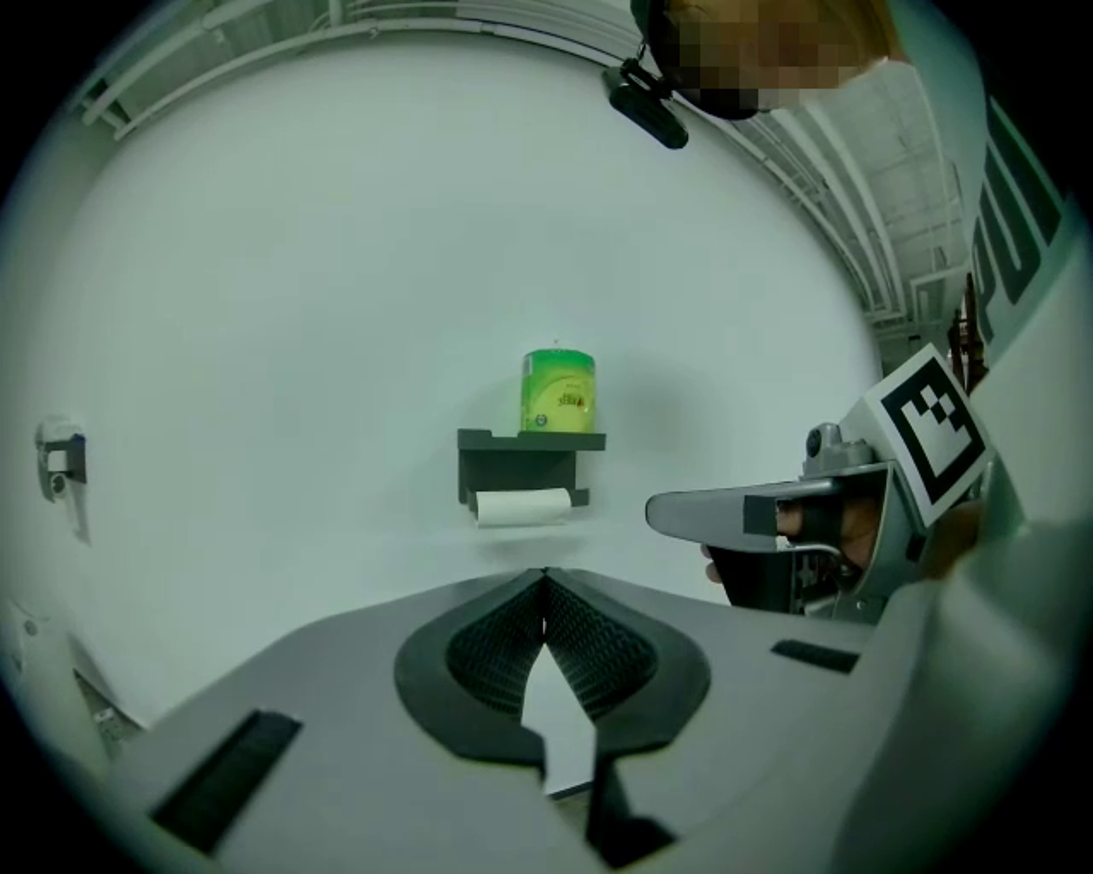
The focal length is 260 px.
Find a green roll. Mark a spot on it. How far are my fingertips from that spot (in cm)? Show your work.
Where the fingertips would meet: at (562, 555), depth ≈ 11.0 cm
Green roll: at (559, 393), depth ≈ 27.7 cm
Ahead = object depth - fingertip depth = 27.7 - 11.0 = 16.7 cm
Right of the fingertips ≈ 0.8 cm
Down from the fingertips ≈ -10.1 cm
Total distance = √(ahead² + right² + down²) = √(16.7² + 0.8² + (-10.1)²) = 19.5 cm
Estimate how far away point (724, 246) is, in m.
0.525
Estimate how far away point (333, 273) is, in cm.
27.1
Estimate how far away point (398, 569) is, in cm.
29.7
